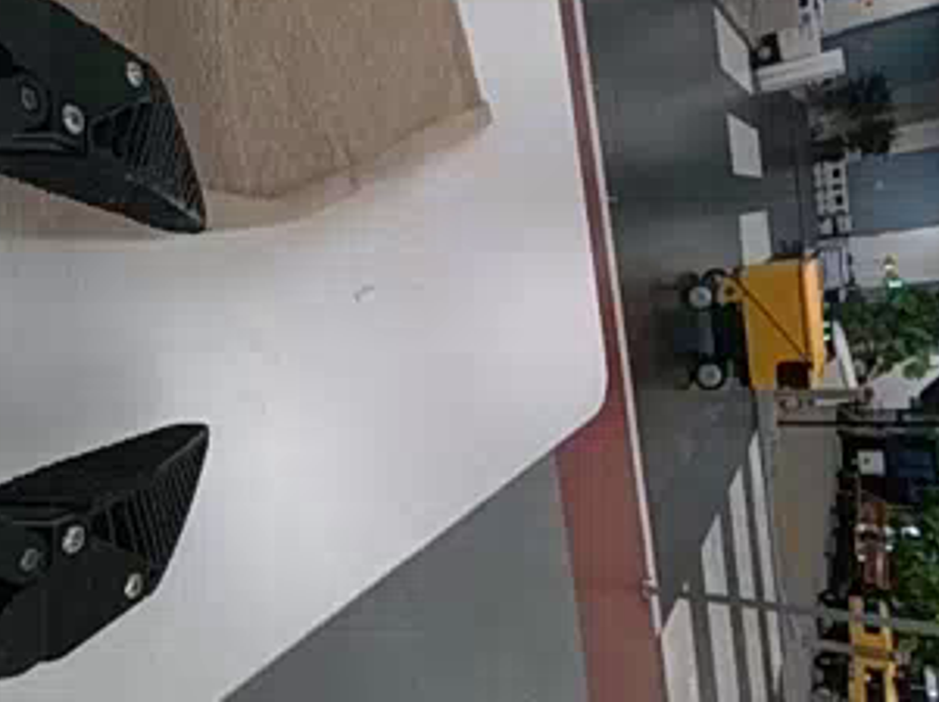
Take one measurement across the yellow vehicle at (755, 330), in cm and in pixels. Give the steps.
Real size ≈ 72.9 cm
Endpoints: (752, 266), (758, 387)
Apparent size = √((758 − 752)² + (387 − 266)²) = 121 px
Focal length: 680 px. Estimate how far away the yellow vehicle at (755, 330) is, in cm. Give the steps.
Distance from the camera = focal length × real size ÷ apparent size = 680 × 72.9 ÷ 121 = 409.7 cm
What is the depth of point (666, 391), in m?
3.91
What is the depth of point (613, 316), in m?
3.23
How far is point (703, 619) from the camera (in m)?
4.01
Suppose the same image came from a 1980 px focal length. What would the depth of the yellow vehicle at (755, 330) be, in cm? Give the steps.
Distance from the camera = focal length × real size ÷ apparent size = 1980 × 72.9 ÷ 121 = 1192.9 cm
